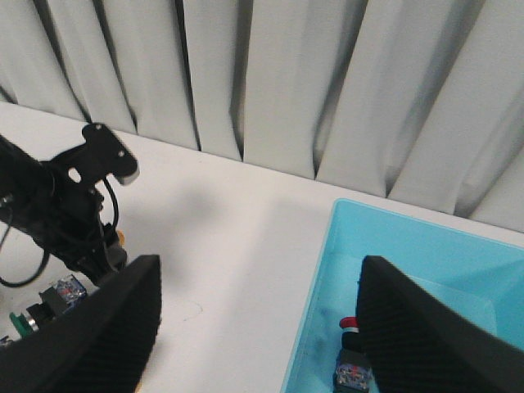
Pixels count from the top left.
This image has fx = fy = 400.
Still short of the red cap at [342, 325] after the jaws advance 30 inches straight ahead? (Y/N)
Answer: N
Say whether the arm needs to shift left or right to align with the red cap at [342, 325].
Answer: The red cap at [342, 325]? right.
